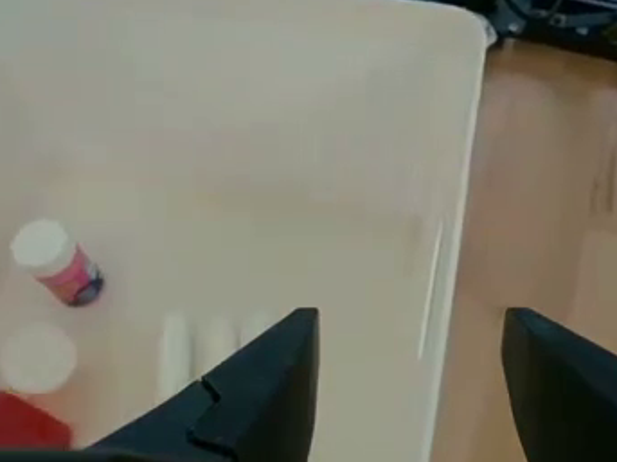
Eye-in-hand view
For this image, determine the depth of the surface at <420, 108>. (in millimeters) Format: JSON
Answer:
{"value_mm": 369}
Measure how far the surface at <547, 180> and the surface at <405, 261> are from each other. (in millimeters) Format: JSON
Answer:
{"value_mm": 158}
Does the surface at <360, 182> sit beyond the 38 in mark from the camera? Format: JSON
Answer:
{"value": false}
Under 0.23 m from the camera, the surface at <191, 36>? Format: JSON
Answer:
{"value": false}
